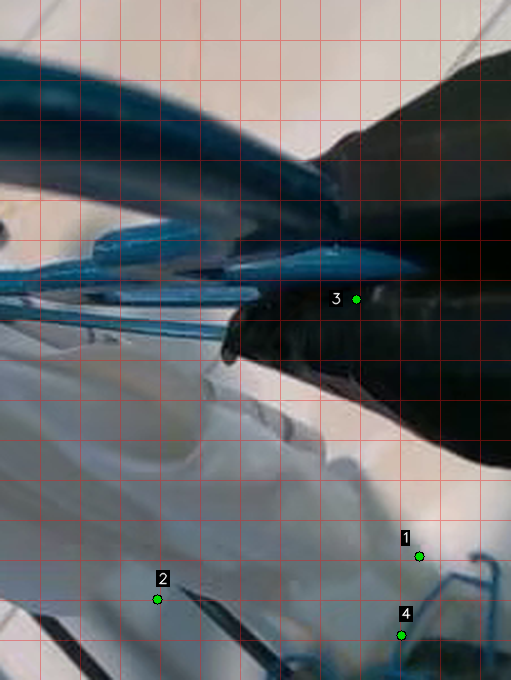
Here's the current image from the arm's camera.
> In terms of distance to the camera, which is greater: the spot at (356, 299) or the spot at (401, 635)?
spot at (401, 635)
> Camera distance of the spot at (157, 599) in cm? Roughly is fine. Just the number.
90
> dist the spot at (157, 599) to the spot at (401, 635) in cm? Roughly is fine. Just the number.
24
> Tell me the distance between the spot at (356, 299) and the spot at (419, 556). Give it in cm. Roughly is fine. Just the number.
82
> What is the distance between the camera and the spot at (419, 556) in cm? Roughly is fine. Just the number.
85
